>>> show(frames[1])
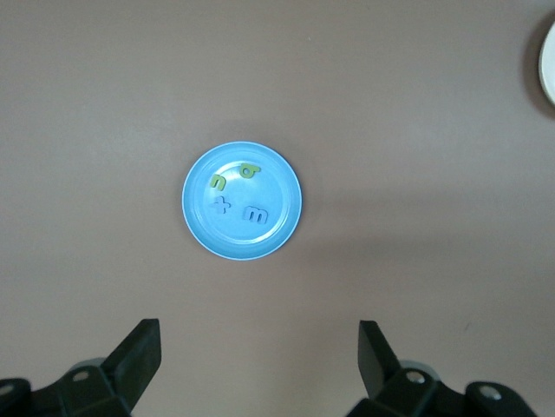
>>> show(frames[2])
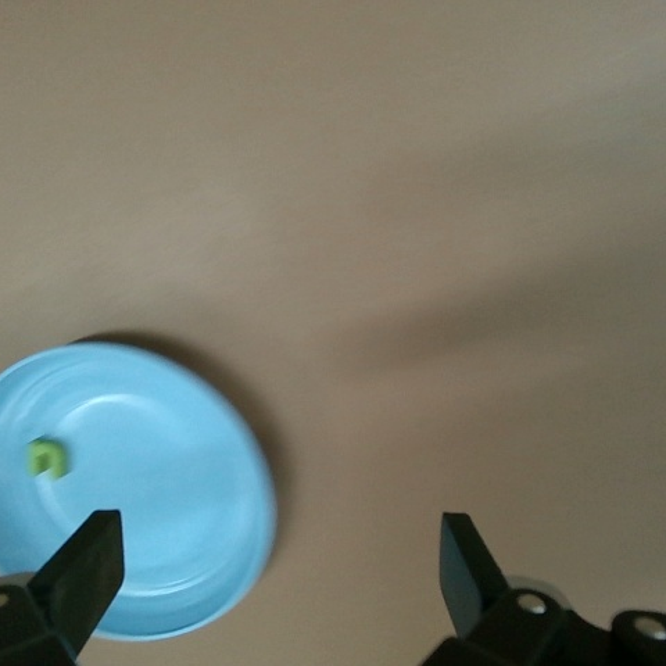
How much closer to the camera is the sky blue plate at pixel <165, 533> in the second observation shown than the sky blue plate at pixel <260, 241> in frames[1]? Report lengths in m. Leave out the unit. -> 0.238
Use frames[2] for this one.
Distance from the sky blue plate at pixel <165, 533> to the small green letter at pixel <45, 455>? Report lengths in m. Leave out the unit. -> 0.092
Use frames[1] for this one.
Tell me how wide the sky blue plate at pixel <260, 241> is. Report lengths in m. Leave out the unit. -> 0.200
